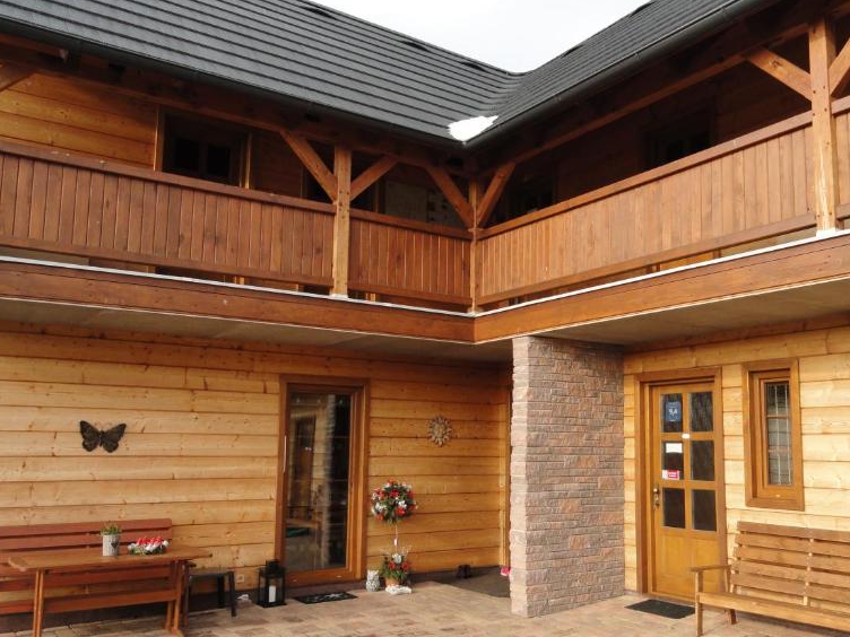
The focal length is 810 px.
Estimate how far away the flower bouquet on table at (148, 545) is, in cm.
685.5
